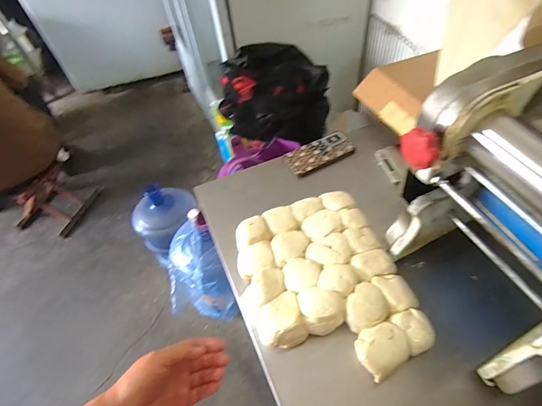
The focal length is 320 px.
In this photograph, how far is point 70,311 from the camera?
4.842 feet

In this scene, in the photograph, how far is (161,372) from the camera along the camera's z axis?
0.376 meters

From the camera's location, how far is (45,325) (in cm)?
143.7

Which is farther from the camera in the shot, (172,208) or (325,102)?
(172,208)

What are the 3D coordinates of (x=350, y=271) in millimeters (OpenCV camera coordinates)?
(134, 114, 529)

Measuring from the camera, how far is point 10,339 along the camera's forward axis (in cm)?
140.0

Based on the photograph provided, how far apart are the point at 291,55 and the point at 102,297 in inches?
51.06

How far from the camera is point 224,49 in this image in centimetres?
107.9

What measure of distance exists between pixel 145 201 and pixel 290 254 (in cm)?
88.8

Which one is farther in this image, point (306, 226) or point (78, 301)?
point (78, 301)

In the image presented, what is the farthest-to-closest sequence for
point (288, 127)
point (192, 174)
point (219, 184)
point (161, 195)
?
point (192, 174) → point (161, 195) → point (288, 127) → point (219, 184)

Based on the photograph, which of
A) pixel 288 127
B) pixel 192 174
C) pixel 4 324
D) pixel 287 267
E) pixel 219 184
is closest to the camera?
pixel 287 267

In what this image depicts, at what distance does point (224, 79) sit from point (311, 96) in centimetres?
28.8

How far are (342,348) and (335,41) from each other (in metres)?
1.065

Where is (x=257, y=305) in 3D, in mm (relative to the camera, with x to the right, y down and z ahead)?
(-19, 164, 522)

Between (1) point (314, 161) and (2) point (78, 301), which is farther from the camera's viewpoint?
(2) point (78, 301)

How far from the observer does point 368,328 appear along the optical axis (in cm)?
48.1

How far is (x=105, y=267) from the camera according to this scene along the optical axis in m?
1.615

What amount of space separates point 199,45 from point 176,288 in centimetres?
118.0

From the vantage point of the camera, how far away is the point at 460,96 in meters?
0.312

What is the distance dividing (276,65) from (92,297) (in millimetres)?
1262

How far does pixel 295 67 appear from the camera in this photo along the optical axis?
42.93 inches

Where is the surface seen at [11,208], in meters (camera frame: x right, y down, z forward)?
(-1.332, 0.028, 1.828)
